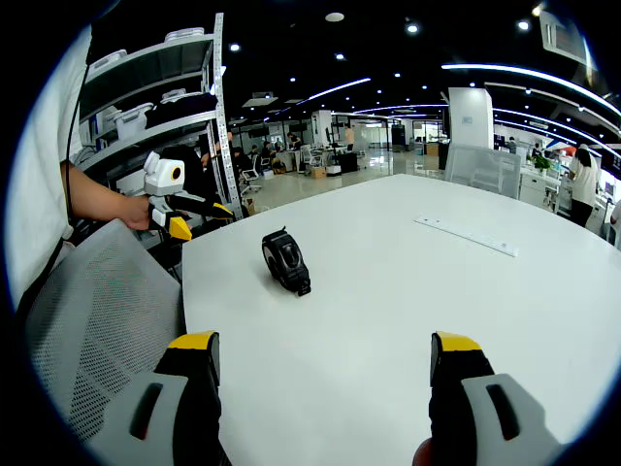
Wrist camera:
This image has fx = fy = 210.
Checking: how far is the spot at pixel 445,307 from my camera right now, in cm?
It's about 24.7 cm away.
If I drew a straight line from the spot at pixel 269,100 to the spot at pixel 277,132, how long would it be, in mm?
That's roughly 1062 mm.
